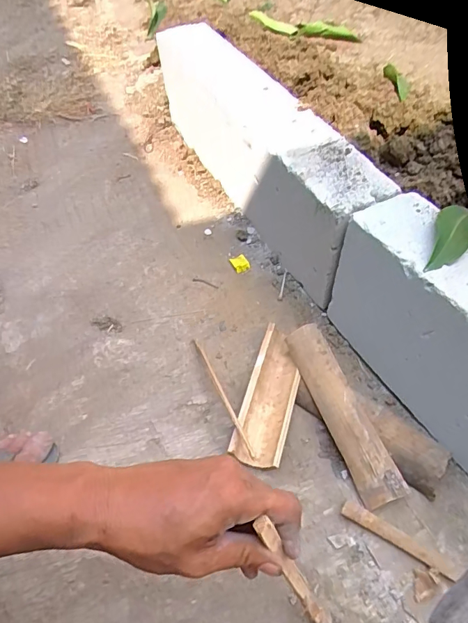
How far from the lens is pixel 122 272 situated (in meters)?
0.757

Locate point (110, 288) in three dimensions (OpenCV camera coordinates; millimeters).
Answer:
(-206, -38, 737)

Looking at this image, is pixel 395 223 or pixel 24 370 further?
pixel 24 370

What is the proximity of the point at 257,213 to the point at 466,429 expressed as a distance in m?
0.450

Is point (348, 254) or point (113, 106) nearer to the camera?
point (348, 254)

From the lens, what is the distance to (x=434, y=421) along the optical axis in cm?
53.4

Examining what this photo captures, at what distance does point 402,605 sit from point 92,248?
2.226 feet

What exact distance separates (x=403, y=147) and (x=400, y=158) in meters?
0.014

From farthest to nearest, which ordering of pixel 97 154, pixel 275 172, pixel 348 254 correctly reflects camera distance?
pixel 97 154, pixel 275 172, pixel 348 254

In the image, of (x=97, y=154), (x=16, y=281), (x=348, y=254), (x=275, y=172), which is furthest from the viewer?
(x=97, y=154)

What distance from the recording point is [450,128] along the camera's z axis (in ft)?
2.059

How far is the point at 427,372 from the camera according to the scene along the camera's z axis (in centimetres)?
51.0

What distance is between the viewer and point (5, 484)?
0.878 feet

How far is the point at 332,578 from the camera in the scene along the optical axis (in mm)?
462

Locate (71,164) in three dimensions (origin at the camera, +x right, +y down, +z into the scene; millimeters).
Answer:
(-339, -307, 925)

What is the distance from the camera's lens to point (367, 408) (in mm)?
555

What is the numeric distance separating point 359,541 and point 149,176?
0.747m

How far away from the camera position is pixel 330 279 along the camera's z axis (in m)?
0.616

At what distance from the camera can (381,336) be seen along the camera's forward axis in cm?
57.3

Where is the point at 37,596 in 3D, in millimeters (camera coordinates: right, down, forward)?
(-208, 302, 469)

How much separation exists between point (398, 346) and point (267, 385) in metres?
0.173

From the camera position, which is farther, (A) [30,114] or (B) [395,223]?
(A) [30,114]

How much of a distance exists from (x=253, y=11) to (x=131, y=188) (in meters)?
0.556
